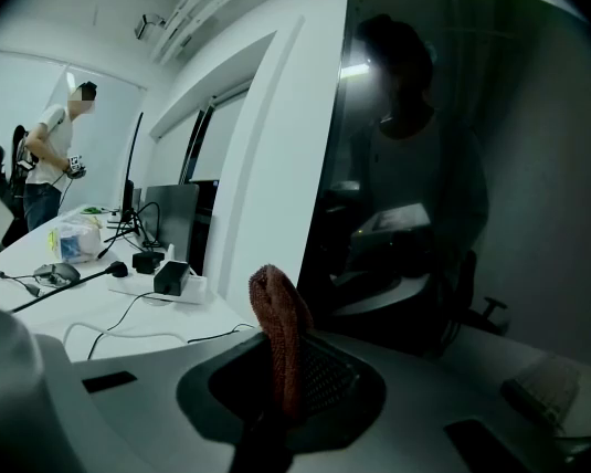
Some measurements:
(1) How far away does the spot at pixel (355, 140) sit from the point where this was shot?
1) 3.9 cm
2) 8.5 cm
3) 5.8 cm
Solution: 2) 8.5 cm
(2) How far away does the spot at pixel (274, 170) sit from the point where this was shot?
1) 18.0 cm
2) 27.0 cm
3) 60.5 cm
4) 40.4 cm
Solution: 4) 40.4 cm
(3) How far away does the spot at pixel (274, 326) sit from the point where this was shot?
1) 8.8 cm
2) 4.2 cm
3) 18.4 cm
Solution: 1) 8.8 cm
